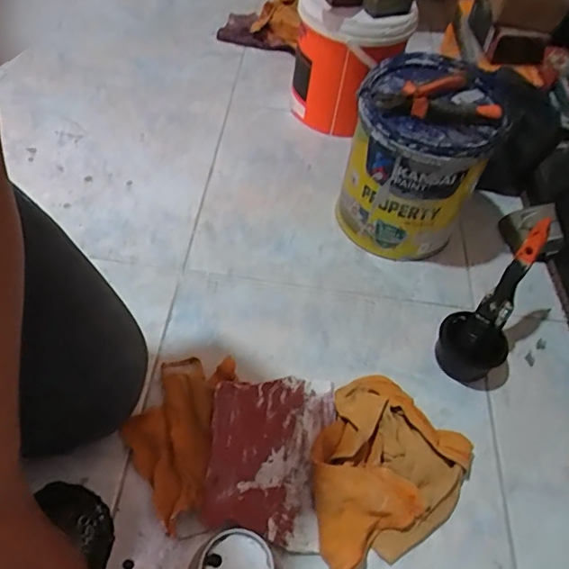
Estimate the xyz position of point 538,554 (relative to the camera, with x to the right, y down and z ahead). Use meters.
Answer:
(0.256, 0.271, 0.542)

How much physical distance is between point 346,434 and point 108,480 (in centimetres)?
24.6

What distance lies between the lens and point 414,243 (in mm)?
737

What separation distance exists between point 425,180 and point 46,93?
694mm

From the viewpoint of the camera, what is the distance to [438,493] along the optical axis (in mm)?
535

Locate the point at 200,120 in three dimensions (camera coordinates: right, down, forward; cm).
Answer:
(-15.0, -29.3, 96.2)

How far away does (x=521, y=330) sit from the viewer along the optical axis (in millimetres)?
711

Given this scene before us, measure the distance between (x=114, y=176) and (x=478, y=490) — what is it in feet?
2.125

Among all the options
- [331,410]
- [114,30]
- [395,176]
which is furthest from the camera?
[114,30]

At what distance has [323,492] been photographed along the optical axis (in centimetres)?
51.0

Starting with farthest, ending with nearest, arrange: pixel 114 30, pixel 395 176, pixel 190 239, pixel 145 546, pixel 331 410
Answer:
pixel 114 30, pixel 190 239, pixel 395 176, pixel 331 410, pixel 145 546

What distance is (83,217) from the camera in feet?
2.450

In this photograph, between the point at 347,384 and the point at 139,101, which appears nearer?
the point at 347,384

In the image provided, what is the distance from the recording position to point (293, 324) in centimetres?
68.2

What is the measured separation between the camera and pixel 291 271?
746 mm

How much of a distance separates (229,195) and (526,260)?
0.438m

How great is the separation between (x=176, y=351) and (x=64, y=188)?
1.079 feet

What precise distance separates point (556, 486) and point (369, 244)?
0.375m

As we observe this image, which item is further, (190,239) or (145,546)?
(190,239)

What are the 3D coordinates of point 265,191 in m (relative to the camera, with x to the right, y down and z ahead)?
(-0.031, -0.151, 0.872)

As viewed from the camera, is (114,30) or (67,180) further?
(114,30)

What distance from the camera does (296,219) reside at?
809 mm

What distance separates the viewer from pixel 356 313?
0.700m
